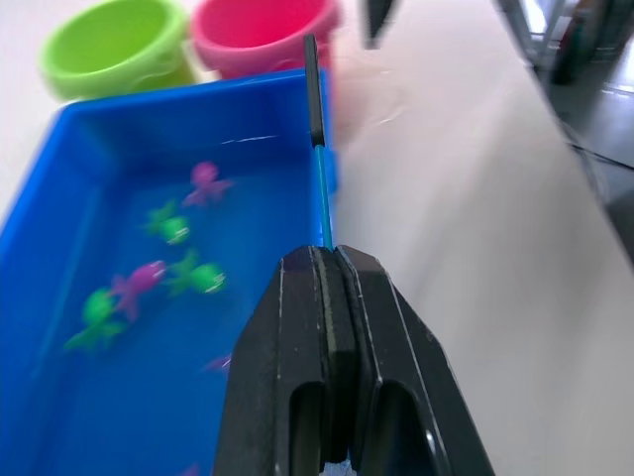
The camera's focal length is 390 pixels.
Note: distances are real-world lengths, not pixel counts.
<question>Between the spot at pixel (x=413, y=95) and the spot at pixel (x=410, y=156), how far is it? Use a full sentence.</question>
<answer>The distance of the spot at pixel (x=410, y=156) from the spot at pixel (x=413, y=95) is about 76 millimetres.</answer>
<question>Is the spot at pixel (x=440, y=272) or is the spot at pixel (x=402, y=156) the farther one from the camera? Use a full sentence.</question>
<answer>Given the spot at pixel (x=440, y=272) and the spot at pixel (x=402, y=156), the farther one from the lens is the spot at pixel (x=402, y=156).</answer>
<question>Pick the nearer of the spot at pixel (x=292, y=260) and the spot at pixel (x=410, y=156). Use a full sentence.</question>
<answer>From the camera's viewpoint, the closer of the spot at pixel (x=292, y=260) and the spot at pixel (x=410, y=156) is the spot at pixel (x=292, y=260).</answer>
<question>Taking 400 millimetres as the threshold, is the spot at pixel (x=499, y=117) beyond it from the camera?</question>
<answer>no</answer>
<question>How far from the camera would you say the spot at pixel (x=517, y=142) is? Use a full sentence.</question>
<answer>Measured from the camera, the spot at pixel (x=517, y=142) is 298 millimetres away.</answer>
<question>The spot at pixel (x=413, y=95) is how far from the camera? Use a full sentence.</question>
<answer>The camera sees the spot at pixel (x=413, y=95) at a depth of 342 millimetres.</answer>
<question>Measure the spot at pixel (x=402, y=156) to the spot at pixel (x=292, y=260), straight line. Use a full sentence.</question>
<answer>A string stretched from the spot at pixel (x=402, y=156) to the spot at pixel (x=292, y=260) would measure 247 millimetres.</answer>
